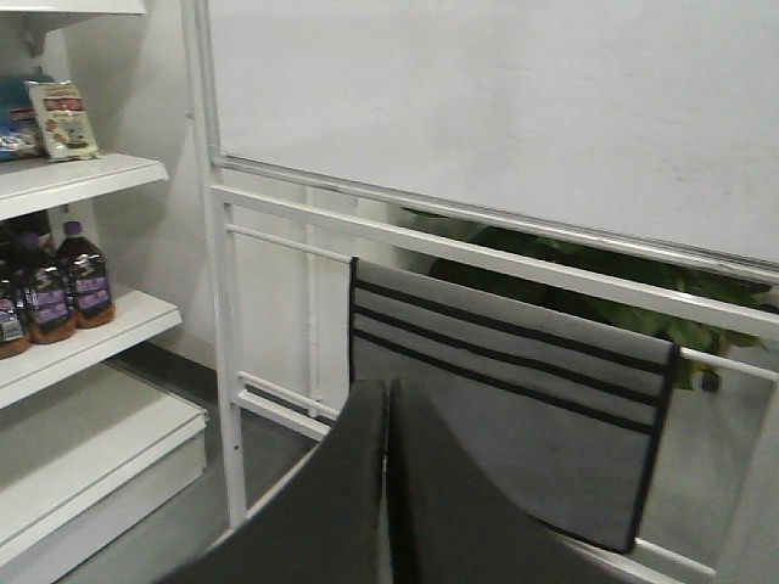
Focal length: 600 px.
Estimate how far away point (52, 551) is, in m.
1.113
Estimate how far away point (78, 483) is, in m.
1.151
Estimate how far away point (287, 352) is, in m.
1.445
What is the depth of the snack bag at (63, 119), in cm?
114.7
